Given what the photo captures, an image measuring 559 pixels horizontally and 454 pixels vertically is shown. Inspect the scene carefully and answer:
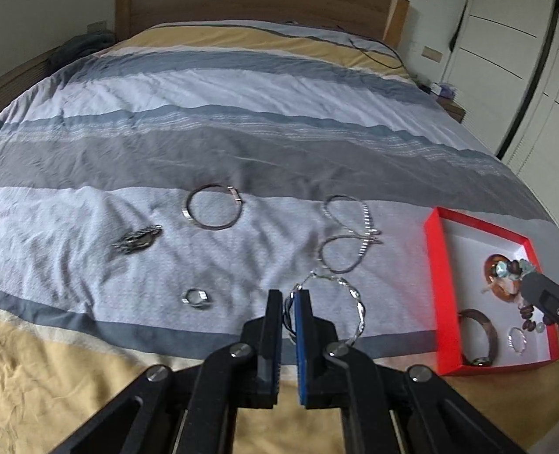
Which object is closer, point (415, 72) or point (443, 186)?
point (443, 186)

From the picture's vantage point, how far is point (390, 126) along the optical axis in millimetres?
556

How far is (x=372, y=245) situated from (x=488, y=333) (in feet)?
0.613

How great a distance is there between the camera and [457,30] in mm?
1237

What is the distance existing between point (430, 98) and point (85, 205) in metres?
1.213

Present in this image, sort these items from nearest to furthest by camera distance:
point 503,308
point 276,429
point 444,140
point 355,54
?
point 276,429 < point 503,308 < point 444,140 < point 355,54

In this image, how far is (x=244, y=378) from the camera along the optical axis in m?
0.067

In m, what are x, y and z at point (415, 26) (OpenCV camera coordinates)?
(0.922, -1.385, 1.294)

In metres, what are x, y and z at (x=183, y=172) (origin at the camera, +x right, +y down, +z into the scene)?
(-0.129, -0.073, 0.339)

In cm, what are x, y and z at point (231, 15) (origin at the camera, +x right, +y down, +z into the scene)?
(-29.7, -124.6, 120.9)

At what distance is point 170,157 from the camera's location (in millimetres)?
357

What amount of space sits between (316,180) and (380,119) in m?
0.341

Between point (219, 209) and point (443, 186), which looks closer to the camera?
point (219, 209)

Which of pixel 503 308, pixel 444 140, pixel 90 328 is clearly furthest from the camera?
pixel 444 140

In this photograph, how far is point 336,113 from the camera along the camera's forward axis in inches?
22.08

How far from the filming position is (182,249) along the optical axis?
262mm

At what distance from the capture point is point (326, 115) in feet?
1.773

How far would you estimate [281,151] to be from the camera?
0.405m

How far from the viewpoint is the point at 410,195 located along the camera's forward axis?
1.206 feet

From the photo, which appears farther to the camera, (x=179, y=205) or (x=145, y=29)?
(x=145, y=29)

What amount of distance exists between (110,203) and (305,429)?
1.034 ft

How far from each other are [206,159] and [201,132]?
7.7 centimetres

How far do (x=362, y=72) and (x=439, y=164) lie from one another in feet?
2.517
